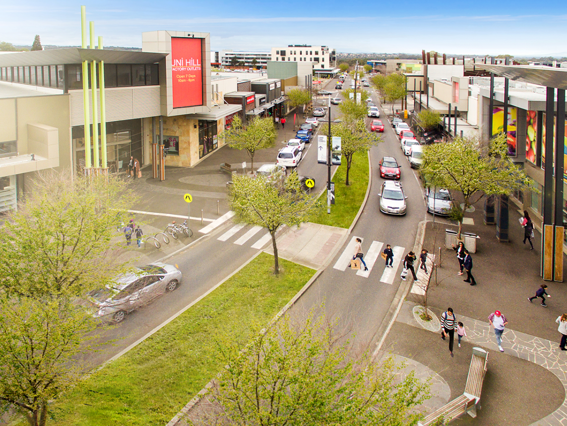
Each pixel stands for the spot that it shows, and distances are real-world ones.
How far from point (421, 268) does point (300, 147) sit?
78.0ft

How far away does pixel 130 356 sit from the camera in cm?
1386

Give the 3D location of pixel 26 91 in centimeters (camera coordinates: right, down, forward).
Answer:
(-1577, -746, 2804)

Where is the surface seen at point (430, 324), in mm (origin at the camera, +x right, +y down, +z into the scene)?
(4999, 3812, 16677)

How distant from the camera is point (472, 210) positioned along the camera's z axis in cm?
2610

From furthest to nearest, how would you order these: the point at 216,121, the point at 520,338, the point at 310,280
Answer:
the point at 216,121 → the point at 310,280 → the point at 520,338

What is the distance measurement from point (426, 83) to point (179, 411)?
234 feet

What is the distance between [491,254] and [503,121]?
8.96 metres

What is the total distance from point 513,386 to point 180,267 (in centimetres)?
1308

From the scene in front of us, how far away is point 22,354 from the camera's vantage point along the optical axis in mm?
8574

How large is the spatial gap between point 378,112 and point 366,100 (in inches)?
125

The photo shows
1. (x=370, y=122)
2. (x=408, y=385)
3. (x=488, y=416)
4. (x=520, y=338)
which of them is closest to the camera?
(x=408, y=385)

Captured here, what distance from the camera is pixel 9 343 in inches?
330

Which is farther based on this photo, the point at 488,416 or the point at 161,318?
the point at 161,318

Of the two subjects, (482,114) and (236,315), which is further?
(482,114)

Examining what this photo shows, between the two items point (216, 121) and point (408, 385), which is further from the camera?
point (216, 121)

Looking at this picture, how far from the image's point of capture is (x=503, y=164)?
2305 cm

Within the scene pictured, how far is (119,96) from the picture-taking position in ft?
98.2

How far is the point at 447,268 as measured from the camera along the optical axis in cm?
2137

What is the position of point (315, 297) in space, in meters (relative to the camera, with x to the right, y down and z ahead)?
(1.19, 3.24, 18.30)

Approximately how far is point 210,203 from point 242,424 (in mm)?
22517

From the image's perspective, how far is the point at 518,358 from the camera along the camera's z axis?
48.4ft

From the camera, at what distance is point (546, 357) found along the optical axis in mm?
14808
